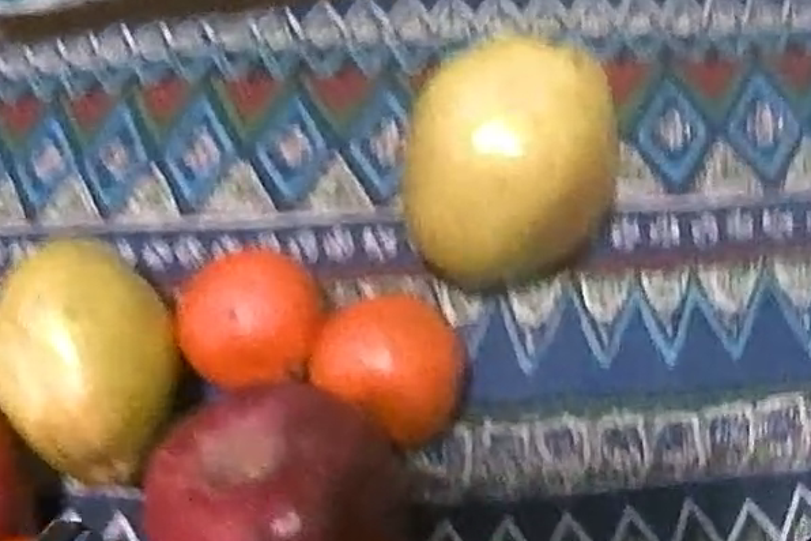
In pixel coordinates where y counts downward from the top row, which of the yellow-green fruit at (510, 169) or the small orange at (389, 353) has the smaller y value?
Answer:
the yellow-green fruit
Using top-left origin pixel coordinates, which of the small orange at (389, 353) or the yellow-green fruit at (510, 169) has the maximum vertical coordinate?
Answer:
the small orange
